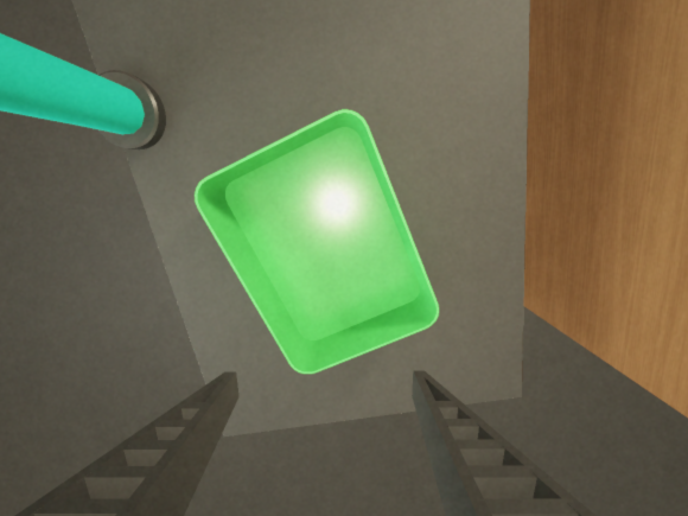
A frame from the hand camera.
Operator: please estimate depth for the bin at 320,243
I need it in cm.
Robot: 43.8
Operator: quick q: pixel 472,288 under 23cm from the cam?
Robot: No.
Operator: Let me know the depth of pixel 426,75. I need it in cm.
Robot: 38.7
